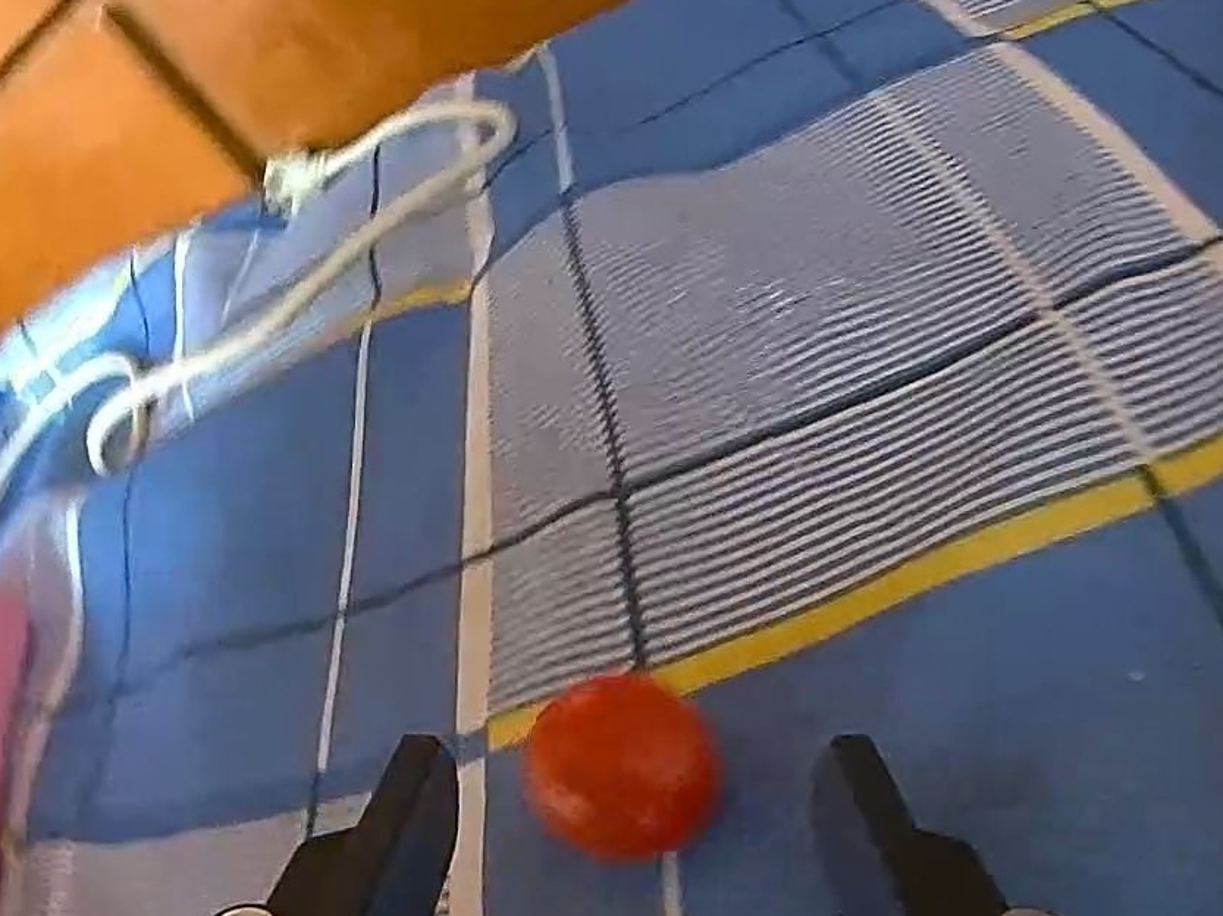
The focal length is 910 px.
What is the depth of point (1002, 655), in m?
0.129
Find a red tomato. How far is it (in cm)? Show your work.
Location: (617, 758)
Edge pixels: (540, 714), (705, 824)
Size in pixels = sqrt((705 - 540)**2 + (824 - 714)**2) = 198 px
Real size ~ 3.0 cm
Distance = focal length * real size / size in pixels = 910 * 3.0 / 198 = 13.8 cm
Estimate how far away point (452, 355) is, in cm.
24.9
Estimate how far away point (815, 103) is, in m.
0.241
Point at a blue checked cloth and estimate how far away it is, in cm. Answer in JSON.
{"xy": [1187, 333], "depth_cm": 14.2}
